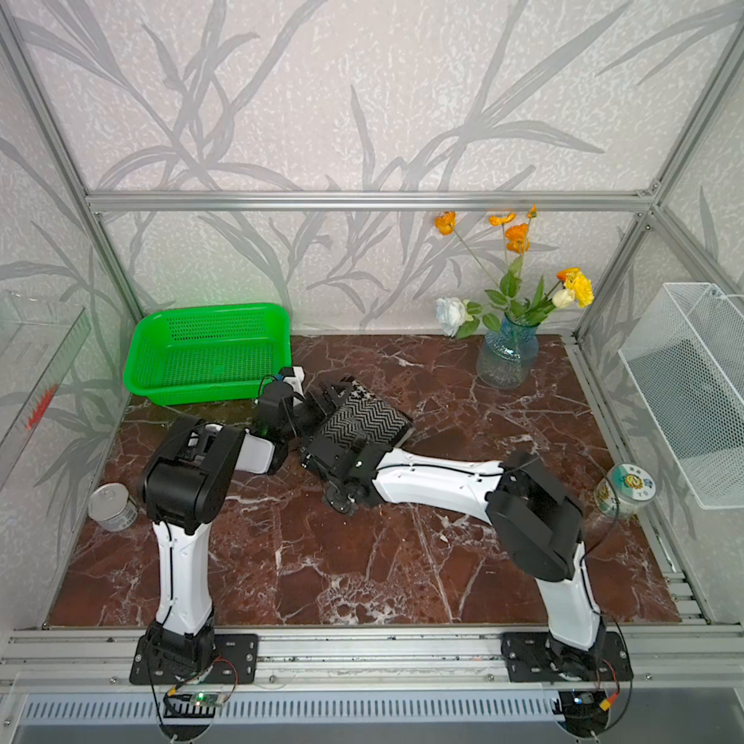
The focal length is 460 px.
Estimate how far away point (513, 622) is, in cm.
79.5
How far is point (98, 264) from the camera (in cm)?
104.8
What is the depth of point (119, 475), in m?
0.97
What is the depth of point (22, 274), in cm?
81.6
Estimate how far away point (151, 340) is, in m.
1.14
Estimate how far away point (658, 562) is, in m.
0.87
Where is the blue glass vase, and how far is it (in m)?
(506, 355), 1.032 m
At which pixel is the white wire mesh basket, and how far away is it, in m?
(679, 353), 0.943 m
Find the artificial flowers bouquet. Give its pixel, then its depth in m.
(522, 299), 0.979 m
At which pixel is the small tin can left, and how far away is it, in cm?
(104, 507), 86.7 cm
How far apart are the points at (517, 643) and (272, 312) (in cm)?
87.8
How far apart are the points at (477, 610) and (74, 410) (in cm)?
89.0
